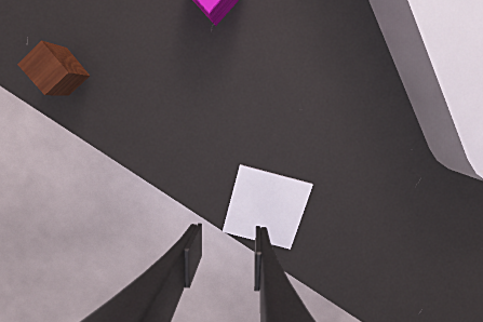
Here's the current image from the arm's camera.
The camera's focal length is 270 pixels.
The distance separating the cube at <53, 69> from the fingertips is 17.9 cm.
